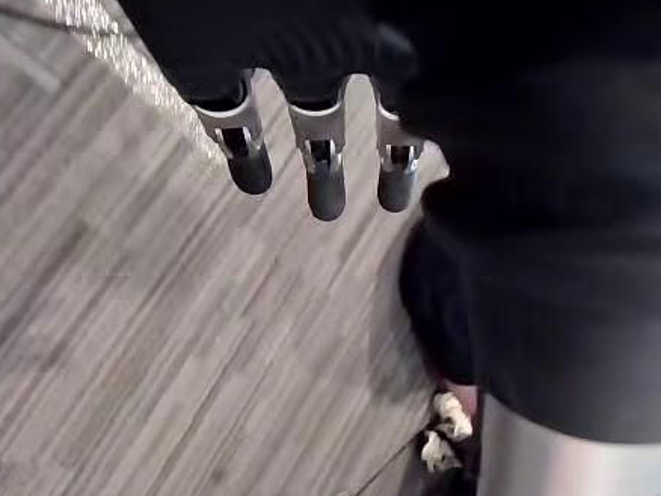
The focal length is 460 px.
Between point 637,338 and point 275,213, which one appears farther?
point 275,213

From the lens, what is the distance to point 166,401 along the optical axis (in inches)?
31.90

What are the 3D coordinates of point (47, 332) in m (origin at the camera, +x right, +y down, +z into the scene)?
(-0.372, 0.114, 0.650)

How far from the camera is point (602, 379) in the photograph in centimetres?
6.1

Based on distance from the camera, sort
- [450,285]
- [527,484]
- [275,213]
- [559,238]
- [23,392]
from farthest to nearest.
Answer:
1. [450,285]
2. [275,213]
3. [23,392]
4. [527,484]
5. [559,238]

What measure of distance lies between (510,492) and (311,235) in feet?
2.778

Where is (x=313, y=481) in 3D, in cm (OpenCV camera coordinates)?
(-4.5, 62.5, 119.8)

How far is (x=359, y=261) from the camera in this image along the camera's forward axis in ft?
3.454

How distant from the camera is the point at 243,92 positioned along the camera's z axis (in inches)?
4.71

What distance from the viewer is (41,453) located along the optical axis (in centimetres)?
69.1

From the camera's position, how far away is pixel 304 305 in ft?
3.182

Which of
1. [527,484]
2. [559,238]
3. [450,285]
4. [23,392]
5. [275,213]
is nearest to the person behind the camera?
[559,238]

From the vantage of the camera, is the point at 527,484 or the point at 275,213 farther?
the point at 275,213

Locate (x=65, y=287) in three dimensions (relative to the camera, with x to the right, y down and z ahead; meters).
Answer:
(-0.348, 0.054, 0.649)

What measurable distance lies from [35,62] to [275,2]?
61.2 centimetres

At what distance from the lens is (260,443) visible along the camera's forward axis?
3.292 feet

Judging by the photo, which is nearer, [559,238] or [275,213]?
[559,238]

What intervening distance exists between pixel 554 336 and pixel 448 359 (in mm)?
1256

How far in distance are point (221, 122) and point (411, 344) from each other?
1.293 meters

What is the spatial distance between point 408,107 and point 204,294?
2.527ft

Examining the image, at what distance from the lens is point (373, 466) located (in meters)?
1.420

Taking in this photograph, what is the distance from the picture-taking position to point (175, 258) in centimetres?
74.6
